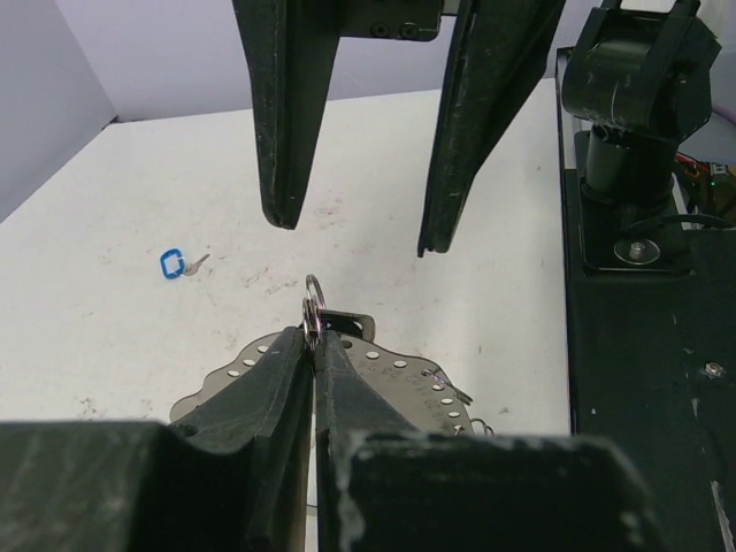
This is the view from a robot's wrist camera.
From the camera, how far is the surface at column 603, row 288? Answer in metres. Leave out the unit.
0.376

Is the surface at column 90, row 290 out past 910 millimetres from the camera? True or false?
false

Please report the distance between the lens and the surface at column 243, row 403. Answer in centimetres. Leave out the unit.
8.6

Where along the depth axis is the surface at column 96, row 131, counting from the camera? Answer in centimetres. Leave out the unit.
83.9

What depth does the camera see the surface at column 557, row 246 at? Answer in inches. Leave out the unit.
16.4

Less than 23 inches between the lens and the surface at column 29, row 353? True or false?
true

